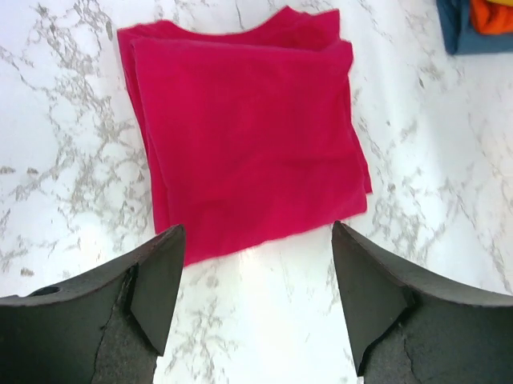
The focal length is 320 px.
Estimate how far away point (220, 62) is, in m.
0.29
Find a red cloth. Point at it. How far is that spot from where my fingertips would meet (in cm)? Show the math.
Where the fingertips would meet: at (257, 232), depth ~ 14.9 cm
Red cloth: at (257, 160), depth ~ 31.2 cm
Forward = object depth - fingertip depth = 31.2 - 14.9 = 16.3 cm
Right of the fingertips ~ -0.2 cm
Down from the fingertips ~ -5.1 cm
Straight-line distance = sqrt(forward**2 + right**2 + down**2) = sqrt(16.3**2 + (-0.2)**2 + (-5.1)**2) = 17.1 cm
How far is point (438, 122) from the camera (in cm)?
42.1
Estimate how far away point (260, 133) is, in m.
0.31
